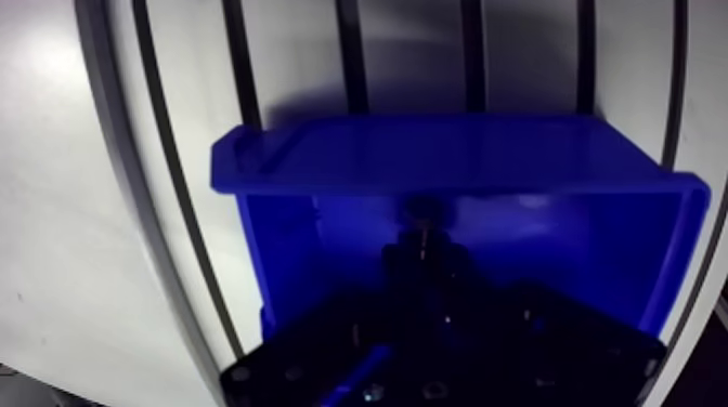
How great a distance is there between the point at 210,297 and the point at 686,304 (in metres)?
0.304

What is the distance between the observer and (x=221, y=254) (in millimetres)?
226

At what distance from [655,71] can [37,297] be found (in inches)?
17.49

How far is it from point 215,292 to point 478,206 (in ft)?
0.537

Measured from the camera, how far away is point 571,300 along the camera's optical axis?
11.9 centimetres

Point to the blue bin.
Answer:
[433, 162]

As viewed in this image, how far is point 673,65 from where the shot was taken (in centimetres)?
14.0

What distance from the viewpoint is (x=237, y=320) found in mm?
250

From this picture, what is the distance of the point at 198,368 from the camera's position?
267mm

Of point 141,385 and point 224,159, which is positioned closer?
point 224,159

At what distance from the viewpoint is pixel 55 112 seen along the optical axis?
0.186 m

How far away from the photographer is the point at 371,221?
0.648ft

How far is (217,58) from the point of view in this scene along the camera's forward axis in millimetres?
172

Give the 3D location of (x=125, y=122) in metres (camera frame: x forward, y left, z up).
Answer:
(0.196, 0.119, 0.046)

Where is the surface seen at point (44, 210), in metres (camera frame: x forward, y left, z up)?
(0.223, 0.202, -0.002)

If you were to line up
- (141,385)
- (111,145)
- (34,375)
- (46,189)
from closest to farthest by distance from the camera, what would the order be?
1. (111,145)
2. (46,189)
3. (141,385)
4. (34,375)

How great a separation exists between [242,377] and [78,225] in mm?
197

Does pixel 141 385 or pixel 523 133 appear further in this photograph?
pixel 141 385
